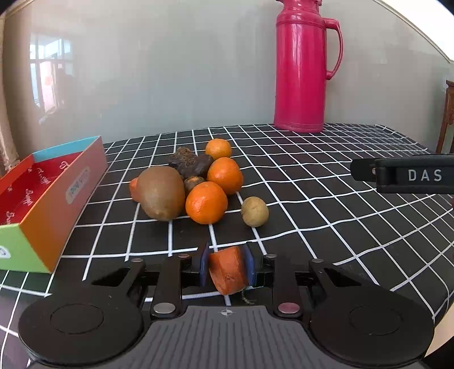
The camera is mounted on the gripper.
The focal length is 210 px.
> If the orange carrot chunk were moved to exactly where the small round brownish fruit @ (254, 211) is, would it look smaller in the photo?
yes
> To increase the gap between the small round brownish fruit @ (254, 211) and the large brown kiwi-like fruit @ (162, 193) by moving only the small round brownish fruit @ (254, 211), do I sweep it left or right in the image?
right
> Which would survive longer if the image were gradually cropped from the right: the large brown kiwi-like fruit @ (162, 193) or the small round brownish fruit @ (254, 211)?
the large brown kiwi-like fruit
